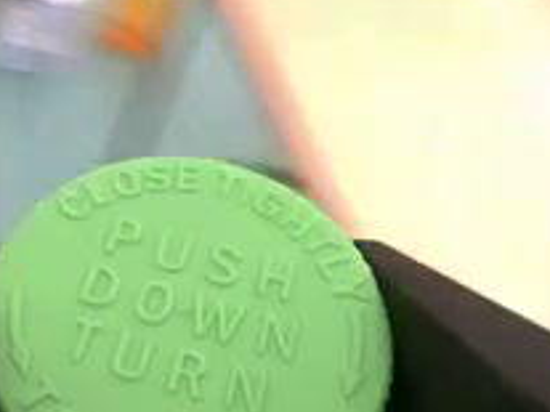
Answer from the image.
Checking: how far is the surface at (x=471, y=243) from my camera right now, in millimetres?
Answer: 300 millimetres.
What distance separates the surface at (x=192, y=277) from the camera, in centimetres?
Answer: 8.9 centimetres.
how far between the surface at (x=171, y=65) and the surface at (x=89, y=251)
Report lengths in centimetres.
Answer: 46.2 centimetres.
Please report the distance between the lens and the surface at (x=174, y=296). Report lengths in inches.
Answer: 3.4 inches.
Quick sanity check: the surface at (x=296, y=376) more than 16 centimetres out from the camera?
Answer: Nope.
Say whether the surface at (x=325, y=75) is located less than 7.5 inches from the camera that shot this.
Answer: Nope.
